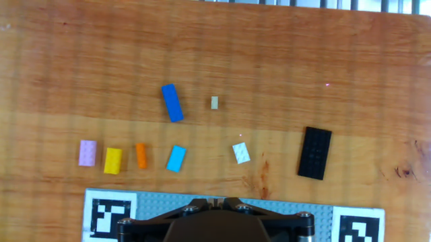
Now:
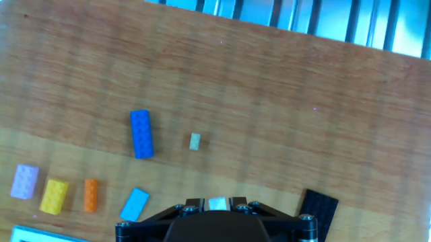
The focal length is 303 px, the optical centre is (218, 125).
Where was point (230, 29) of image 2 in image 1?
[228, 10]
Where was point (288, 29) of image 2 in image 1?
[274, 4]
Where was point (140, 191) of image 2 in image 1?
[178, 148]
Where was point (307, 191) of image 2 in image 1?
[306, 128]
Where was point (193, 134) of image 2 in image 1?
[213, 97]
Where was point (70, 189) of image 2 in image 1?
[124, 154]
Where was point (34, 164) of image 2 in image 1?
[92, 138]
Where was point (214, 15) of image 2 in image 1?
[214, 1]
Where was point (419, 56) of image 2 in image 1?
[379, 10]
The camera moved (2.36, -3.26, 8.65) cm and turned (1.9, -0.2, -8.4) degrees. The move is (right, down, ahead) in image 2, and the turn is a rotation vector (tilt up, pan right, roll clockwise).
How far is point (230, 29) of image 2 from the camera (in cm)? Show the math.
Match in image 1: (228, 10)
Lens distortion: small
Without the rotation = (228, 10) rotated by (-1.9, 0.2, 8.4) degrees = (245, 24)
Shift in x = 245 − 230 = 15 px
Pixels from centre = 245 − 218 = 27 px
Depth = (focal length × move right − pixels from centre × move ahead) / shift = (303 × 2.36 − 27 × 8.65) / 15 = (715.08 − 233.55) / 15 = 481.53 / 15 = 32.1 cm
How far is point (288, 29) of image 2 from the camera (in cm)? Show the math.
Match in image 1: (274, 4)
Lens distortion: small
Without the rotation = (274, 4) rotated by (-1.9, 0.2, 8.4) degrees = (291, 25)
Shift in y = 25 − 29 = -4 px, too small to triangulate
Estimated depth ≈ 31.9 cm
